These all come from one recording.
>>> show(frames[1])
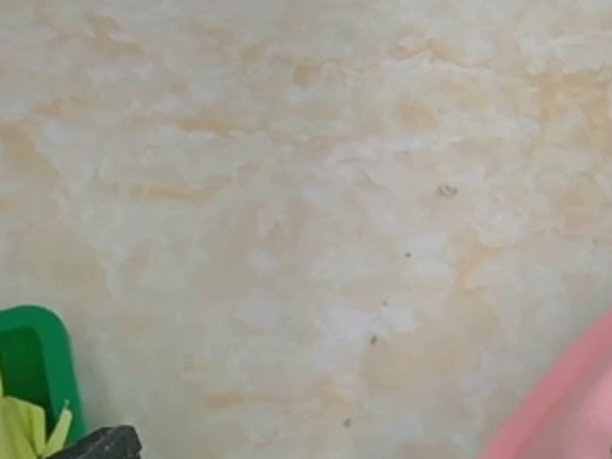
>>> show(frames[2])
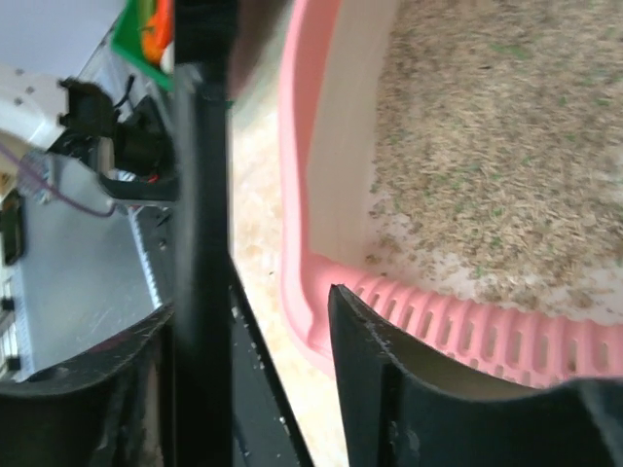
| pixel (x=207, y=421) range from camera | 8.8 cm. |
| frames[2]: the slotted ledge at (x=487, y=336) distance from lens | 23.8 cm. |
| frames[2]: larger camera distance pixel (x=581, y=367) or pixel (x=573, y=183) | Pixel (x=573, y=183). |
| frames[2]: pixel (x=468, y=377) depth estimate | 8.0 cm. |
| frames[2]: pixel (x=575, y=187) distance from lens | 29.4 cm. |
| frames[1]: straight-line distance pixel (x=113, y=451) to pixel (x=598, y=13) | 53.8 cm. |
